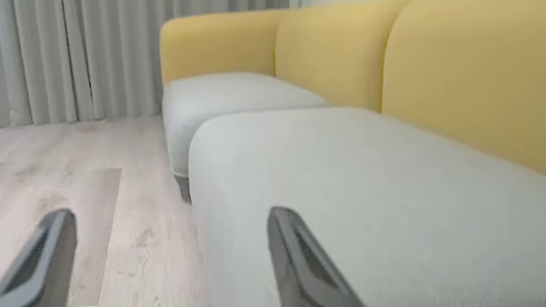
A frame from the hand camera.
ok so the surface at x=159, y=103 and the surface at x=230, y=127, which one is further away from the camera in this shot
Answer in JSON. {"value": "surface at x=159, y=103"}
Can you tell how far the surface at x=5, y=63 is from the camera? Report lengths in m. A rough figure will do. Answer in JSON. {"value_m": 3.2}
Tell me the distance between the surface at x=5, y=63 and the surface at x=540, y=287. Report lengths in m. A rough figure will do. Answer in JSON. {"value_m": 3.4}
